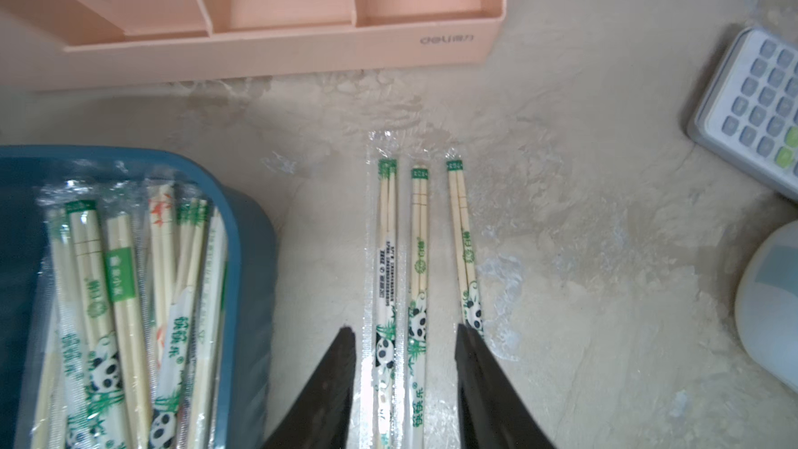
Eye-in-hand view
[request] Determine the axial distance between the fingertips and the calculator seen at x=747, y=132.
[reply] Roughly 12 cm
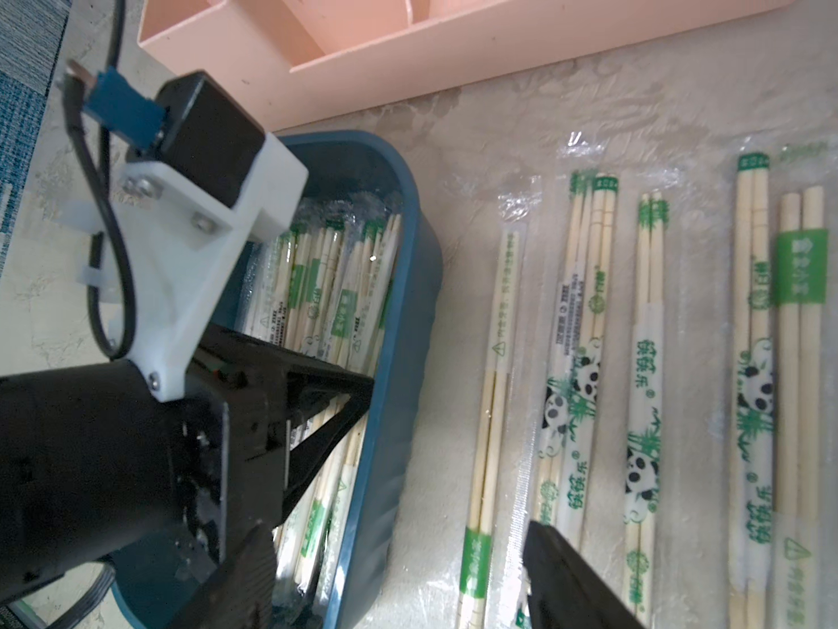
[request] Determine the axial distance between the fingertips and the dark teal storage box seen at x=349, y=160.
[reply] Roughly 15 cm
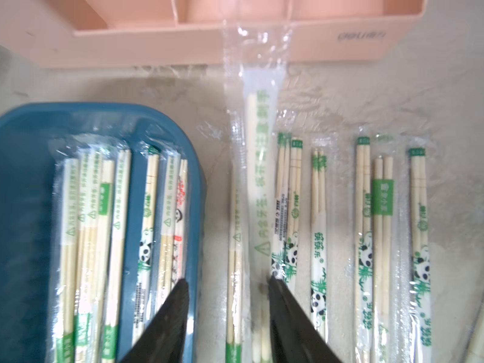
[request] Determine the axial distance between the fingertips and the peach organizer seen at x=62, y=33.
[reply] Roughly 12 cm
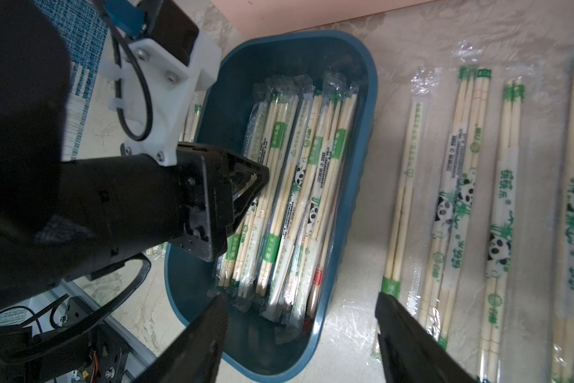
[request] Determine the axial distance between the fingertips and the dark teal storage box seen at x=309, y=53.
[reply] Roughly 15 cm
